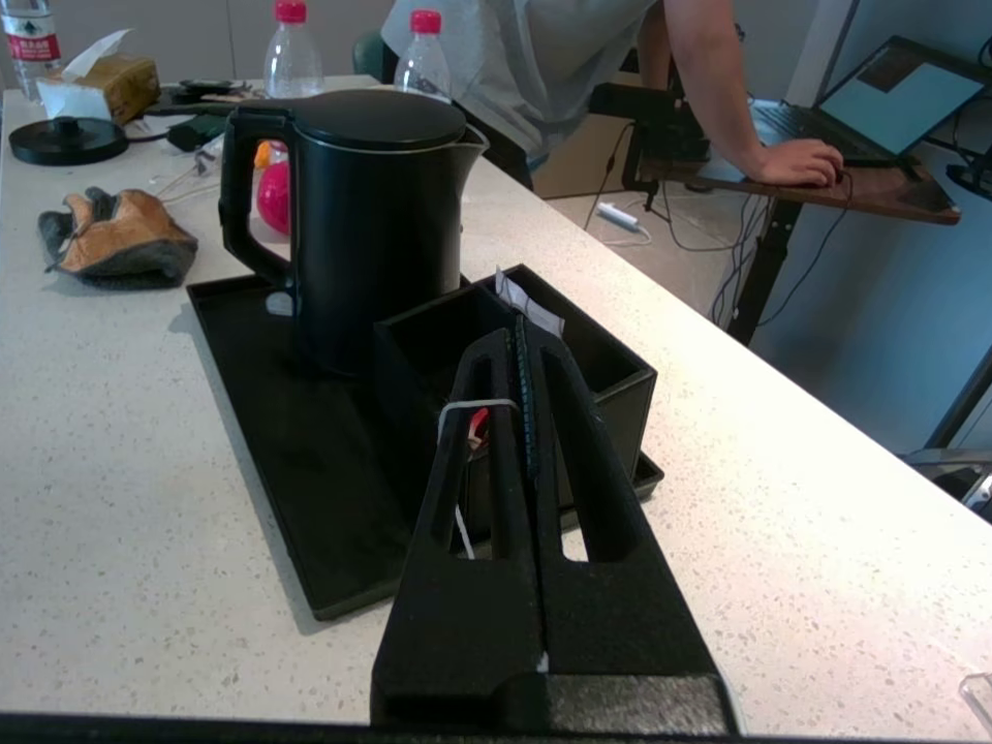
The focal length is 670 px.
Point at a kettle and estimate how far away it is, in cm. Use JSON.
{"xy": [376, 216], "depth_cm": 45.0}
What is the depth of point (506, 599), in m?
0.075
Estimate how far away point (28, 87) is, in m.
0.990
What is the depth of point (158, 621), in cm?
35.6
